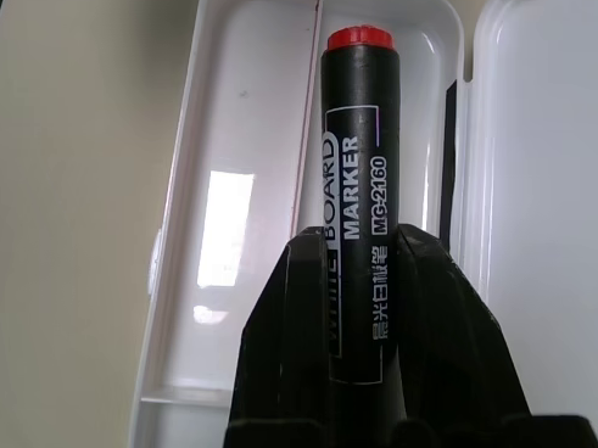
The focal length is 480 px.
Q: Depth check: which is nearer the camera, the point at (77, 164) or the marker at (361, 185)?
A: Pretty sure it's the marker at (361, 185).
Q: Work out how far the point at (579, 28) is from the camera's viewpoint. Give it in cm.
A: Estimated at 12.7 centimetres.
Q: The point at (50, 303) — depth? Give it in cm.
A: Approximately 15.2 centimetres.
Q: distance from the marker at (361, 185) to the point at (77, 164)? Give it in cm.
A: Straight line: 10.2 centimetres.
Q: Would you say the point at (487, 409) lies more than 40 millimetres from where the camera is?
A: Yes.
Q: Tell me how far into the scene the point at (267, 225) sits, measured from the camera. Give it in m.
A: Its depth is about 0.157 metres.
